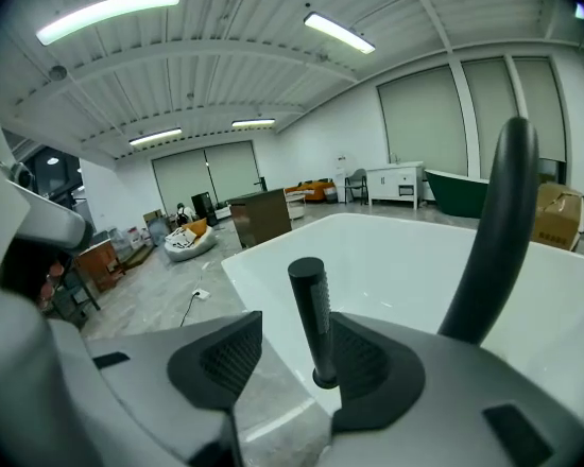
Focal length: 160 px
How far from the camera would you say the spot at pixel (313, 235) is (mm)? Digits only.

836

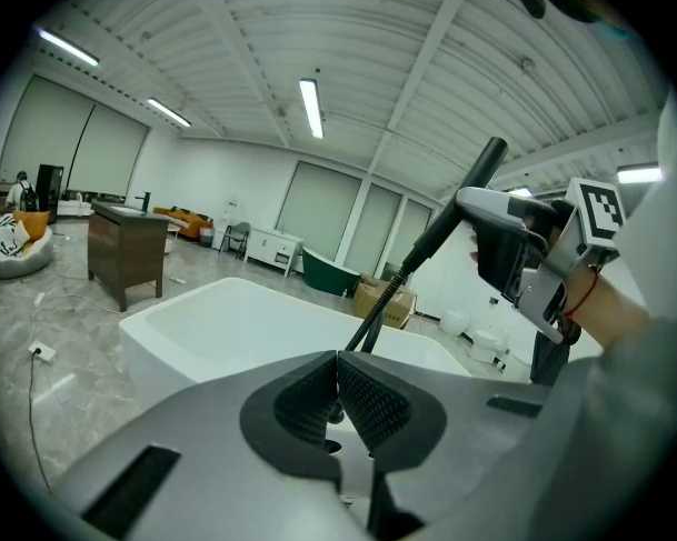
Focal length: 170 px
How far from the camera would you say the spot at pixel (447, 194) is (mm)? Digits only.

3158

